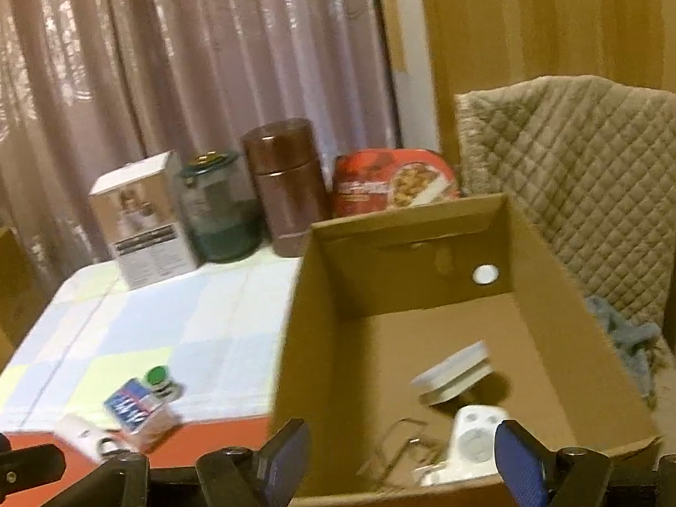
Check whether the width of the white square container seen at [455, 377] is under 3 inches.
Yes
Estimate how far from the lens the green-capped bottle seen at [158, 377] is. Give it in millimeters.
The distance from the camera to the green-capped bottle seen at [158, 377] is 479 millimeters.
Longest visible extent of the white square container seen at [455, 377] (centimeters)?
In real life, the white square container seen at [455, 377] is about 7.3 centimeters long.
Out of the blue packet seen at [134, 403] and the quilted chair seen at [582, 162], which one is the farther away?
Between the quilted chair seen at [582, 162] and the blue packet seen at [134, 403], the one that lies farther from the camera is the quilted chair.
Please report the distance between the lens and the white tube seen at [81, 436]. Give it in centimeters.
The range from the camera to the white tube seen at [81, 436] is 43.6 centimeters.
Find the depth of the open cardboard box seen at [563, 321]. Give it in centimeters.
Along the camera's viewing axis, the open cardboard box seen at [563, 321] is 36.7 centimeters out.
